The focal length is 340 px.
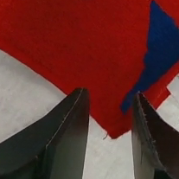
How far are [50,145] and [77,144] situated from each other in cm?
3.5

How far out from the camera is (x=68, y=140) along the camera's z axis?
104mm

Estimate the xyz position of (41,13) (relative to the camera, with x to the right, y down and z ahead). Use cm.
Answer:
(-2.3, -3.7, 16.5)

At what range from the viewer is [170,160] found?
77mm

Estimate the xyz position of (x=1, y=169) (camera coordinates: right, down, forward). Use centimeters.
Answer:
(-1.7, 1.6, 7.0)

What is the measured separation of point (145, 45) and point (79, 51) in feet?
0.114

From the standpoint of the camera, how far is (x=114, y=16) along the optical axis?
0.550 ft

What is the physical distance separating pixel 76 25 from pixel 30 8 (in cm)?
2.3

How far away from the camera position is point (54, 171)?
8.5 centimetres

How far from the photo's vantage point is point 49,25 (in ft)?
0.551

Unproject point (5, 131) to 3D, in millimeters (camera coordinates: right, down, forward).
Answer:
(-45, 22, 190)

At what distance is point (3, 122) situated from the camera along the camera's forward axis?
0.188m

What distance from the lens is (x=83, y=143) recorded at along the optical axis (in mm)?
142

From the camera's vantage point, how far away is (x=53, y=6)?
0.164 meters

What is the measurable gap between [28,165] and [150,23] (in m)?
0.117

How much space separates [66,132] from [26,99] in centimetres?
8.7

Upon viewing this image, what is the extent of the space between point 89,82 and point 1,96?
0.046m

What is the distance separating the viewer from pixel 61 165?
0.308 feet
